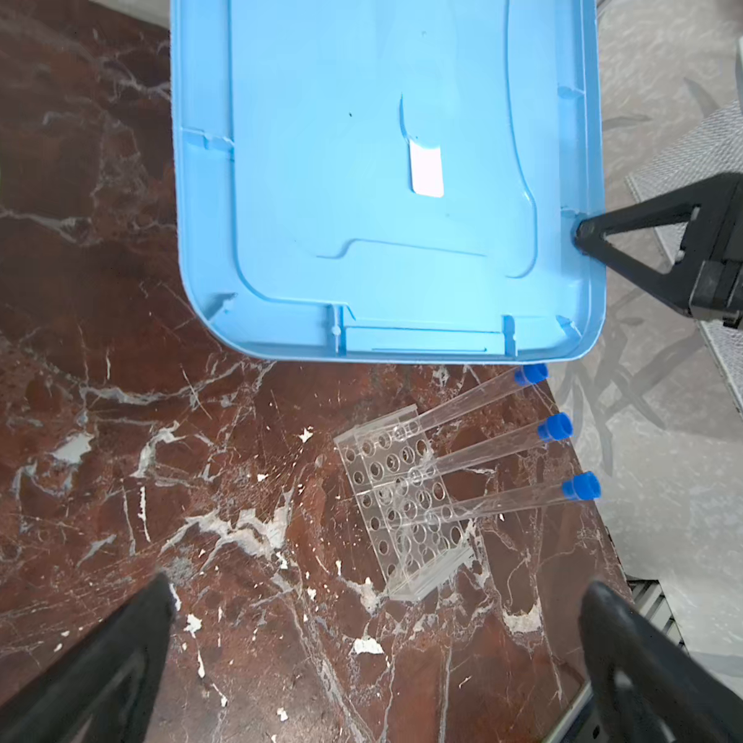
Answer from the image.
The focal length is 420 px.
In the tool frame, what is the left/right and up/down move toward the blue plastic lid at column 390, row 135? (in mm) right 12 mm, then up 92 mm
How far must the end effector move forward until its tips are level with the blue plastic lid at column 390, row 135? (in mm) 184 mm
